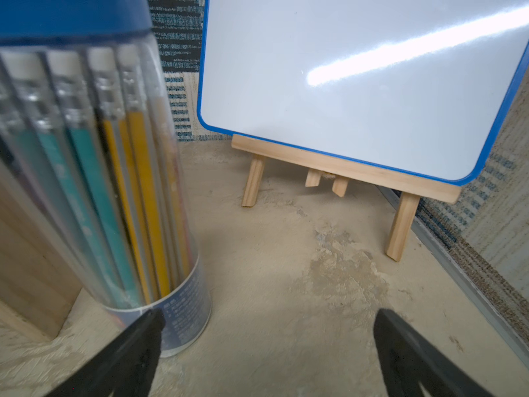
Need to align with the easel at 368,79: what's my horizontal and vertical correction in inches? Digits only. Use signs: + is left and up.
[-3.6, +3.4]
Along the approach vector, what's the offset from the TCP to the easel at 368,79 in inches? Digits only.
6.8
